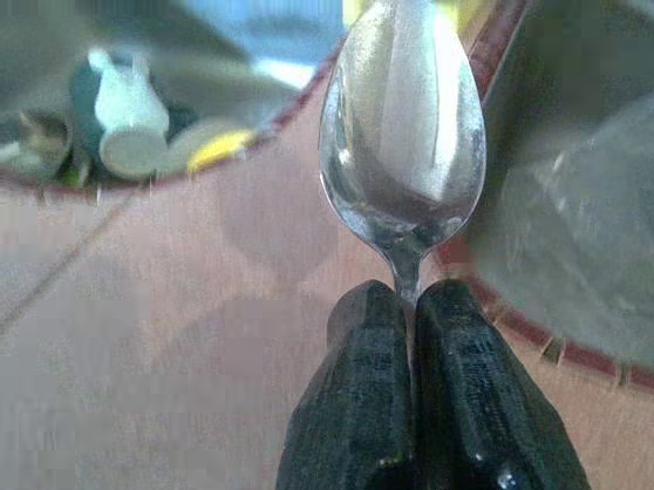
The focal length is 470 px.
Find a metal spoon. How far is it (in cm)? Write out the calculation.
Pixel: (401, 123)
Endpoints: (319, 152), (485, 152)
Apparent size = 485 - 319 = 166 px
True size ≈ 4.1 cm
Distance = focal length × true size / apparent size = 470 × 4.1 / 166 = 11.6 cm
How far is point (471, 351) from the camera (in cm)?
6.9
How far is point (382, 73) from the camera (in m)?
0.11
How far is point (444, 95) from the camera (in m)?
0.12
